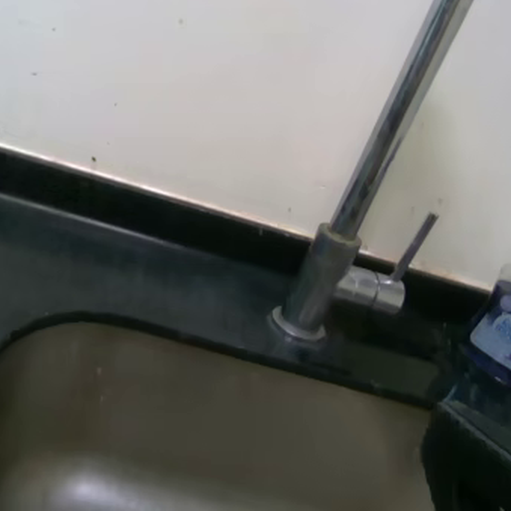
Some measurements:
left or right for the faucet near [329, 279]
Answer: Right.
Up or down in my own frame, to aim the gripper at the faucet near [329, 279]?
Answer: Down.
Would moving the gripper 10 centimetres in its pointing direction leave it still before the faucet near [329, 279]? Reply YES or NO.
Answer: YES.
